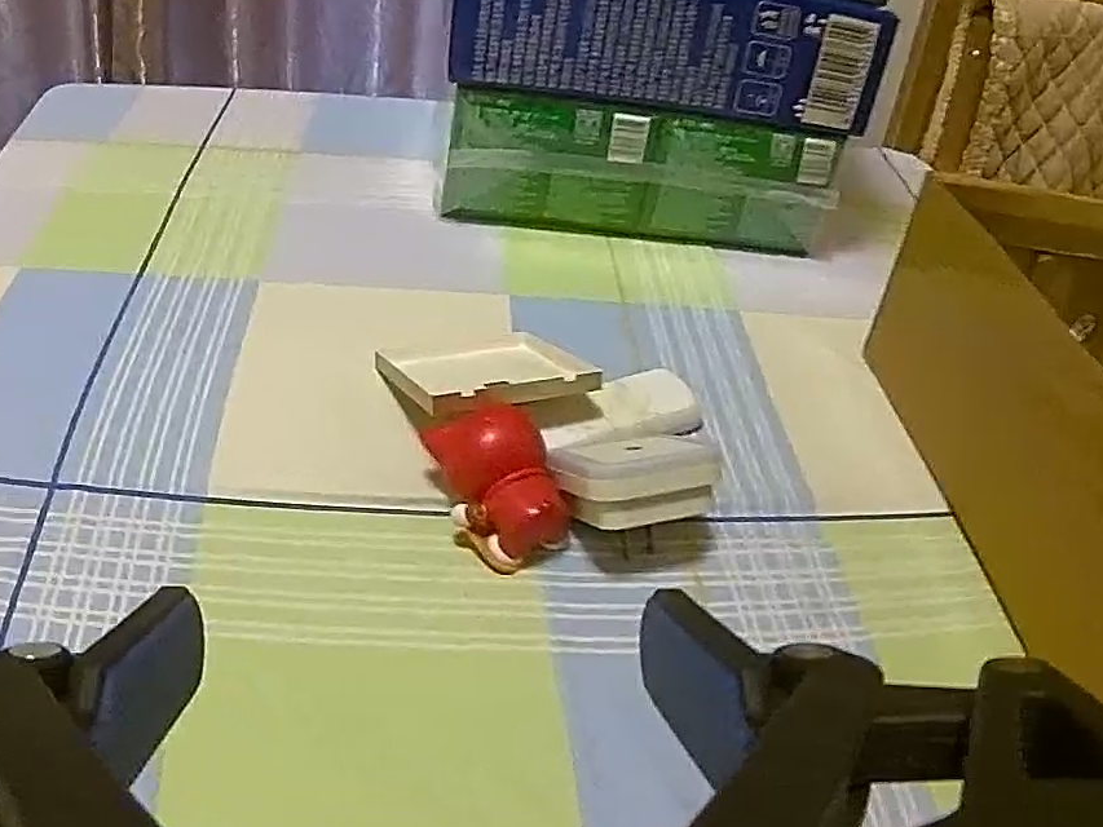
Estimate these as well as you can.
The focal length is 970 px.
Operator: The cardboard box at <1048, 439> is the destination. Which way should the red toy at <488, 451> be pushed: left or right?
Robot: right
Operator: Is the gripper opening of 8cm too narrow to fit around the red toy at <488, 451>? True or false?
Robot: False.
